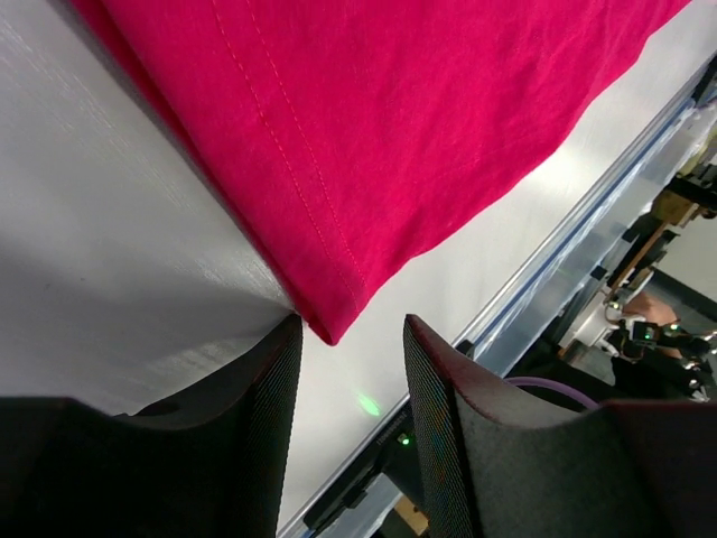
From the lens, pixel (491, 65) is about 13.9cm away.
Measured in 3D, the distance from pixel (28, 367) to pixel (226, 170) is 5.4cm.
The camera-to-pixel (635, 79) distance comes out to 28.8cm.
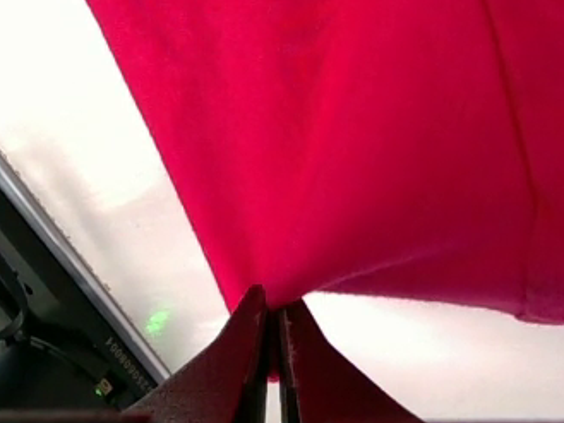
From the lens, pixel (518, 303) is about 16.1cm away.
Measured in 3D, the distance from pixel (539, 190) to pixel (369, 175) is 3.6cm.
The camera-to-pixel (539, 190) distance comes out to 14.3cm.
